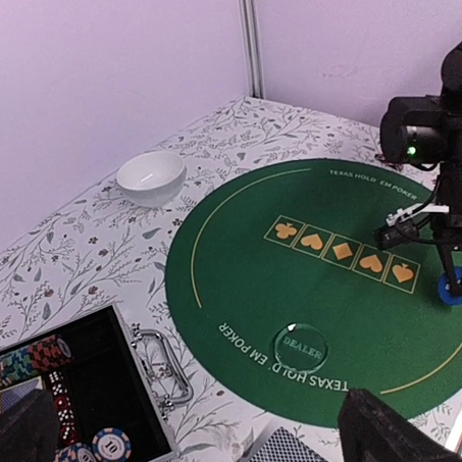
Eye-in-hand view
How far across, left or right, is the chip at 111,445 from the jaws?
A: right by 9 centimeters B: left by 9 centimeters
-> B
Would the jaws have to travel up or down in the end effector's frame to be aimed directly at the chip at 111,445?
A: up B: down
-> B
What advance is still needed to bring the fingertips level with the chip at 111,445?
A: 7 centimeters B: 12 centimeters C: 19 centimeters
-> B
